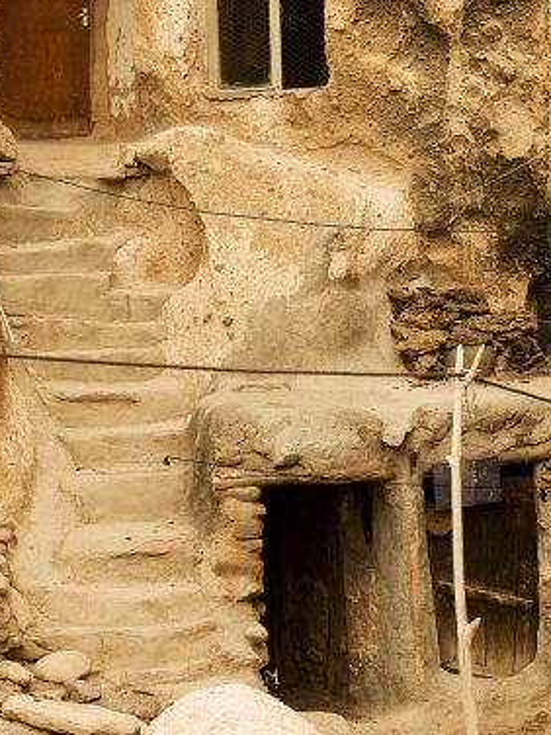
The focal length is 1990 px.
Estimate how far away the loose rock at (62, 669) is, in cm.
1237.5
